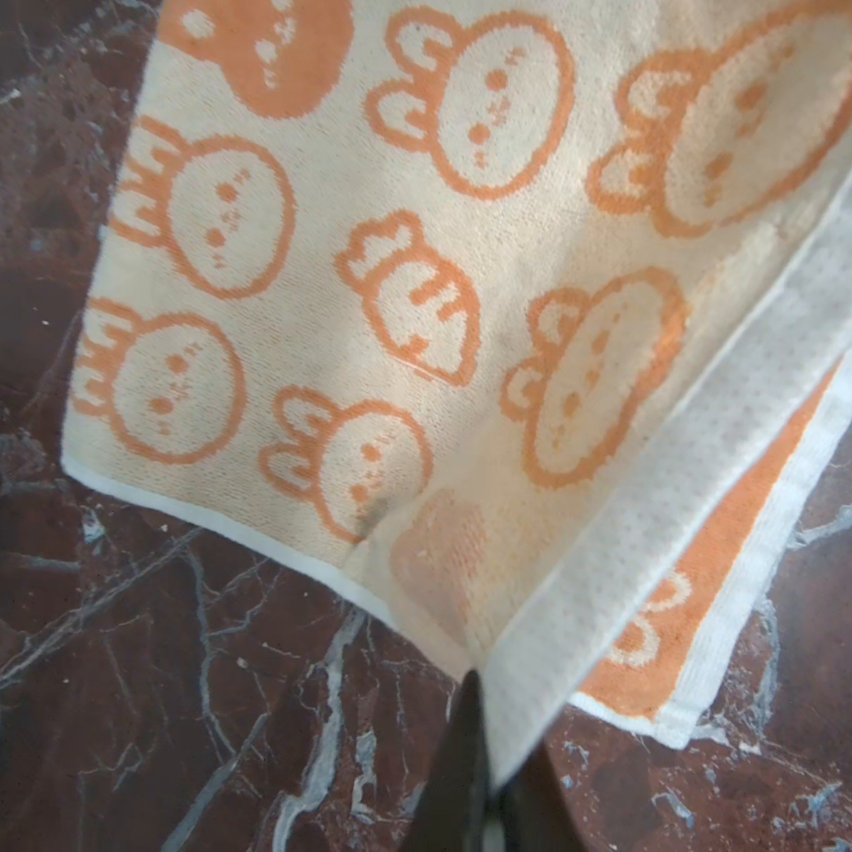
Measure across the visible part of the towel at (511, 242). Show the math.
Actual size ≈ 24.8 cm
Endpoints: (151, 50), (846, 421)
Size in pixels = √((846 - 151)² + (421 - 50)²) = 788 px
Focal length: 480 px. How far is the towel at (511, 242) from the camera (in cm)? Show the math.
Depth = focal length · actual size / size in pixels = 480 · 24.8 / 788 = 15.1 cm
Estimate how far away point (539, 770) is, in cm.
6.8
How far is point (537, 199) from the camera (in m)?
0.145
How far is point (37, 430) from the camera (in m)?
0.193
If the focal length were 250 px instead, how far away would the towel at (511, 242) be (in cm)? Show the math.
Depth = focal length · actual size / size in pixels = 250 · 24.8 / 788 = 7.9 cm
